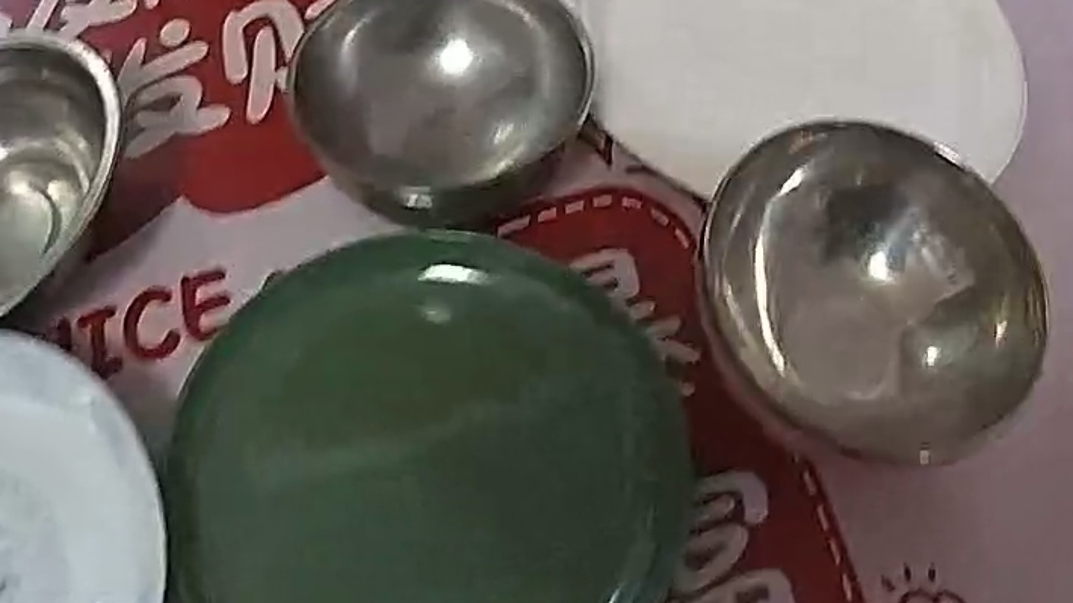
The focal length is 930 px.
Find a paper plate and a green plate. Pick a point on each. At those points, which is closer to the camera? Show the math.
Paper plate: pixel (744, 3), depth ≈ 41.7 cm
Green plate: pixel (434, 448), depth ≈ 31.9 cm
Comparison: 31.9 < 41.7
Closer: green plate
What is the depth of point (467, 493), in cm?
31.3
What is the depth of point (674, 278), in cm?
35.5
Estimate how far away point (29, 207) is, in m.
0.360
